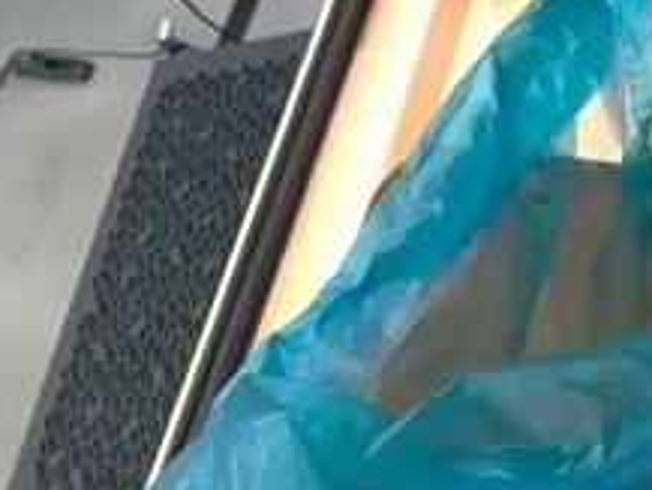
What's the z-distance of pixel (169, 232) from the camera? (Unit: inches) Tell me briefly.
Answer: It's about 39.6 inches away.
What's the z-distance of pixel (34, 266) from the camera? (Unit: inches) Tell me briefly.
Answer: It's about 80.9 inches away.
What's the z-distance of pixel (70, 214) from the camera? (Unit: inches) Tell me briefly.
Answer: It's about 81.8 inches away.
